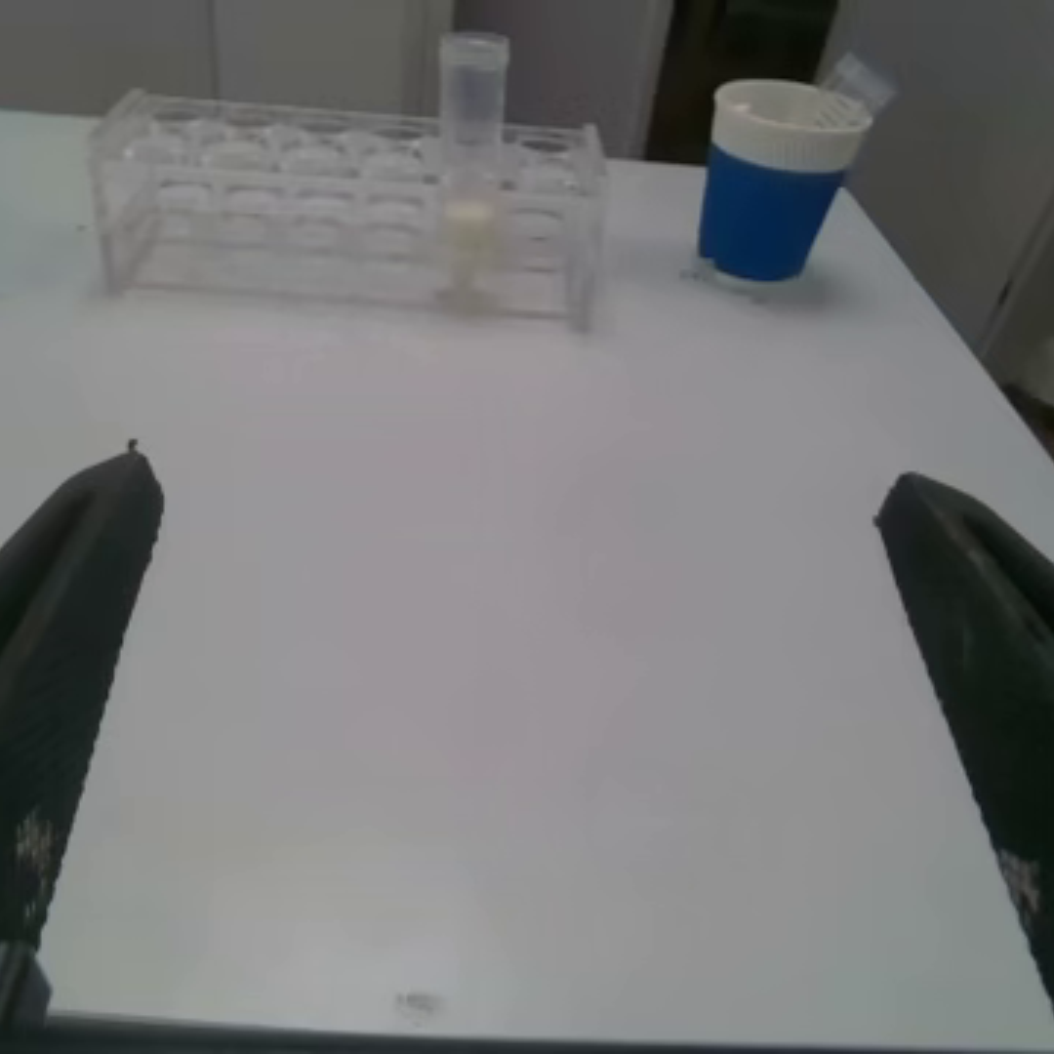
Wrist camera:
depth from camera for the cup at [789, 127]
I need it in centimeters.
45 cm
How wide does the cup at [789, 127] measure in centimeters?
6 cm
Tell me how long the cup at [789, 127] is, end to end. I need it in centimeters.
10 cm
